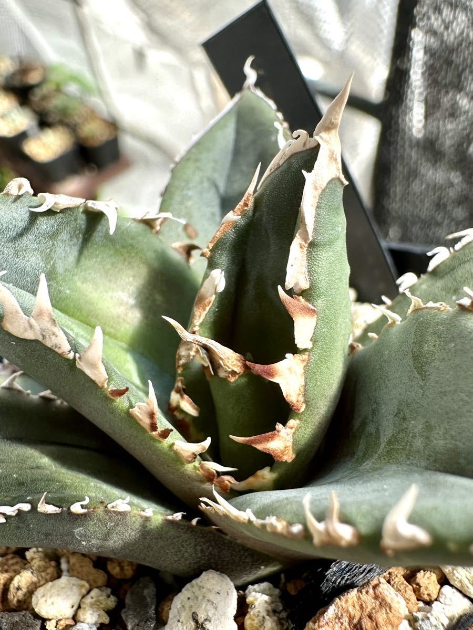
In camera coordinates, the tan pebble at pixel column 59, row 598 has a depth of 7 inches.
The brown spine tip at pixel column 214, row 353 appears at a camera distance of 6 inches.
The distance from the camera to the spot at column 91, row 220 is 7 inches.
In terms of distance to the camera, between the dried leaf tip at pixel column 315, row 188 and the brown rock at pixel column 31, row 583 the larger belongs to the brown rock.
